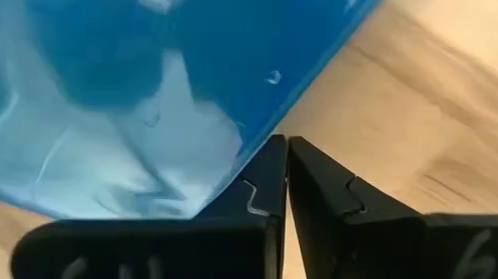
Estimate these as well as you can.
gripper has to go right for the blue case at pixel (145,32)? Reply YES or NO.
NO
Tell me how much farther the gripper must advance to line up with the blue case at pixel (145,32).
1 cm
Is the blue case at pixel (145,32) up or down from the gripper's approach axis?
up
